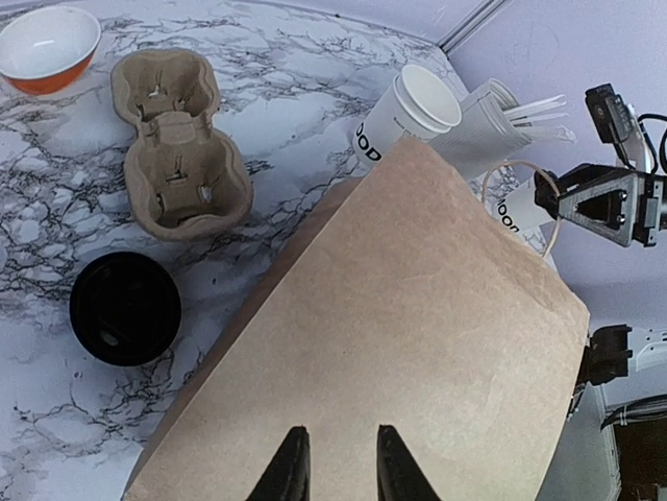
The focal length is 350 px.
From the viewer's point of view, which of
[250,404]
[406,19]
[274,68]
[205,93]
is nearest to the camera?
[250,404]

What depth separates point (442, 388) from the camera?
7.81 inches

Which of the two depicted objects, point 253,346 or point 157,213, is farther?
point 157,213

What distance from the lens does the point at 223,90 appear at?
369mm

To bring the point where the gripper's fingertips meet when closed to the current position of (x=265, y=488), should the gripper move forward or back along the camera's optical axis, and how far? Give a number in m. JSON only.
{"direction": "back", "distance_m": 0.031}

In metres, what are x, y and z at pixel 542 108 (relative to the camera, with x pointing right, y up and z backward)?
(0.296, 0.218, -0.425)

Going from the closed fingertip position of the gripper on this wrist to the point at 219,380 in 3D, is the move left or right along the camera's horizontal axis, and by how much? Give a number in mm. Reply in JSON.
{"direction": "left", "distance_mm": 58}

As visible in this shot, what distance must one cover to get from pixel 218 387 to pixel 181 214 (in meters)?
0.193

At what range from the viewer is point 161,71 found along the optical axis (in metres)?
0.297

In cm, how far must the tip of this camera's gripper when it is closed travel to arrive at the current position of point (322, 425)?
8.1

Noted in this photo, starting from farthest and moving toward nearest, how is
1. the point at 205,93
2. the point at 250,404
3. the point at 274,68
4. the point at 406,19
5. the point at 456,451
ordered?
the point at 406,19, the point at 274,68, the point at 205,93, the point at 456,451, the point at 250,404

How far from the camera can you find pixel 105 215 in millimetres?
261

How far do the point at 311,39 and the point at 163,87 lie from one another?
0.917 feet

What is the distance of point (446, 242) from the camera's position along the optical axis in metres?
0.234

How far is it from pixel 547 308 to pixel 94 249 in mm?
381

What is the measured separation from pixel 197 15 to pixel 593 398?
1.033 meters

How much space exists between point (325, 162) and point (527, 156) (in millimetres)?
553

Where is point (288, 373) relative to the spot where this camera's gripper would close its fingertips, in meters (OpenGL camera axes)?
(-0.027, -0.005, -0.076)

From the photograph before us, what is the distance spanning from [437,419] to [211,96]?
1.090 feet

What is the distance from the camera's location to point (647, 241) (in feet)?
0.743

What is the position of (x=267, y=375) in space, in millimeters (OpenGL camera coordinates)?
(-36, -58, -164)

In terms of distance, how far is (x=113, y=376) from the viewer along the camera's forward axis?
0.742ft

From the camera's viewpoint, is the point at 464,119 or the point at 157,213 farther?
the point at 464,119

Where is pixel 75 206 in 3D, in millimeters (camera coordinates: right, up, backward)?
(-233, 45, -248)

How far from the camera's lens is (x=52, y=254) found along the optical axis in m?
0.226

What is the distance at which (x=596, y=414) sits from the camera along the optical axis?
59.8 cm

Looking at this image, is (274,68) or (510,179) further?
(510,179)
